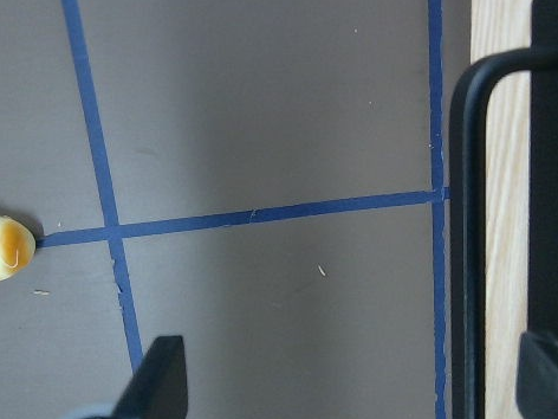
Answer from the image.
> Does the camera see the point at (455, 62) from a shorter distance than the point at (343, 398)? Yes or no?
Yes
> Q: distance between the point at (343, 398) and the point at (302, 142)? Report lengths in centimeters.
21
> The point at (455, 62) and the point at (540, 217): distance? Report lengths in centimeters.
21
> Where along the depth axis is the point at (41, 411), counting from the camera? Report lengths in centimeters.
43
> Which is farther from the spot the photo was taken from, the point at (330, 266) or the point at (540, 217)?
point at (330, 266)
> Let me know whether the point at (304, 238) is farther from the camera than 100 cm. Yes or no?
No
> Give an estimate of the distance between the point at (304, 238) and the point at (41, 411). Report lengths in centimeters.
24
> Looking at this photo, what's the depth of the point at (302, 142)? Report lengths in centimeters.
39
